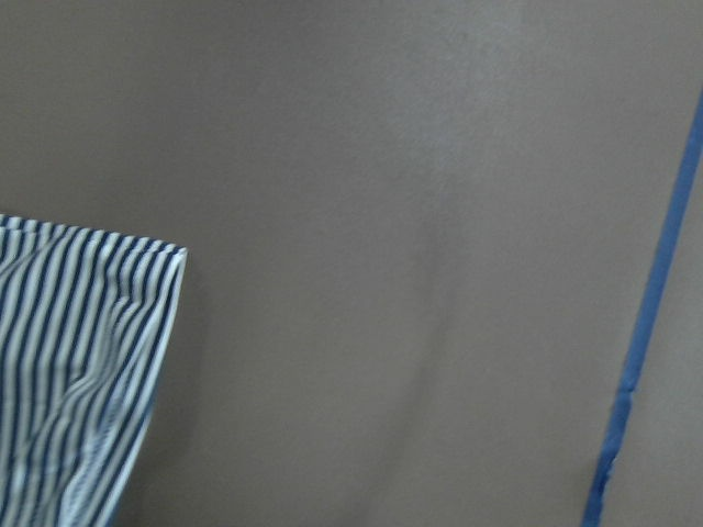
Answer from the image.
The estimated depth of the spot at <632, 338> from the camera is twenty-seven centimetres.
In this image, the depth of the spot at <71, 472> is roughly twenty-two centimetres.
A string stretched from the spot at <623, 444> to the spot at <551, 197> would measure thirteen centimetres.
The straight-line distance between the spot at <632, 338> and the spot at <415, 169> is fourteen centimetres.
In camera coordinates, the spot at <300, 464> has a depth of twenty-four centimetres.
